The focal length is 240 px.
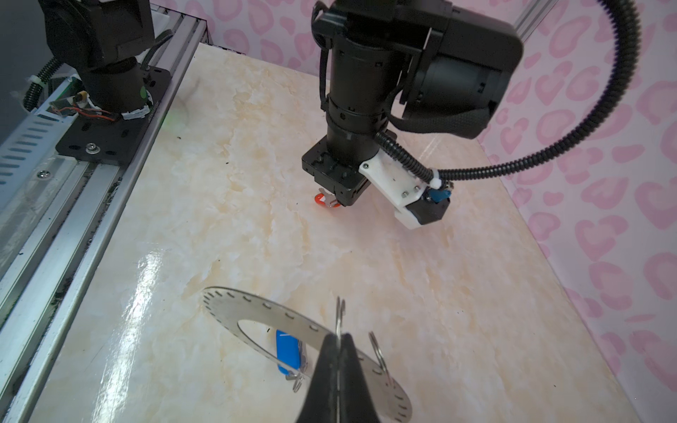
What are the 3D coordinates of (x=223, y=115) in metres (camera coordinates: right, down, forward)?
(-0.192, -0.155, 0.403)

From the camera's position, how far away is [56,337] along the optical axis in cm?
20.4

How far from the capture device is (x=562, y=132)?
501 mm

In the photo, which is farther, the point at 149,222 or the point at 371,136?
the point at 149,222

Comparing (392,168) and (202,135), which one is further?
(202,135)

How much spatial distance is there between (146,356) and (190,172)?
0.21 metres

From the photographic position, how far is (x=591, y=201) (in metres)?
0.45

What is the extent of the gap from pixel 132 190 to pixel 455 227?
497 mm

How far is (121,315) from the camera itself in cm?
22.5

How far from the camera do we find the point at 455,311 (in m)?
0.34

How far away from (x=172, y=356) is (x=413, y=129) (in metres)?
0.28

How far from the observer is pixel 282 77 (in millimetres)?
517

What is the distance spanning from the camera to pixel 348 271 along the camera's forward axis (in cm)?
32.4

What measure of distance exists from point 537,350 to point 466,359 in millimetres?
137

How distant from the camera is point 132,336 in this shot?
21.9 cm

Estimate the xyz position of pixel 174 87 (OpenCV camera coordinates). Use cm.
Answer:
(-27.4, -19.7, 39.9)

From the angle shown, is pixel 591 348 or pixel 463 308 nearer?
pixel 463 308

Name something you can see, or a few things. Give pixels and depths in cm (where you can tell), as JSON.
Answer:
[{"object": "keyring", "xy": [288, 351]}, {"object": "red-tagged key", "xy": [319, 200], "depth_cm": 36.5}]
